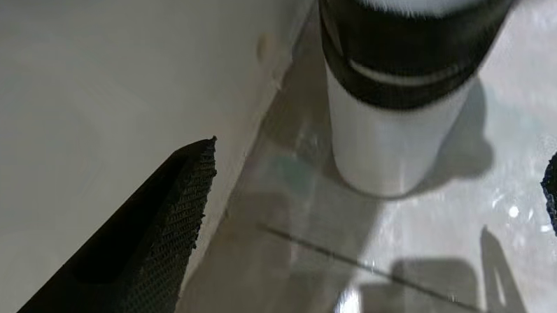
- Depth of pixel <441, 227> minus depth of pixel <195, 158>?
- Approx. 13.6 cm
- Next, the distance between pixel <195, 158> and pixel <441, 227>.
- Approx. 18.4 cm
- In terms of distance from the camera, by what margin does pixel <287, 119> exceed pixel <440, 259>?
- Approx. 4.9 cm
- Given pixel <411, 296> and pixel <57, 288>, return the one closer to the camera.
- Pixel <57, 288>
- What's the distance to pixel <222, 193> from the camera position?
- Approx. 27.1 cm
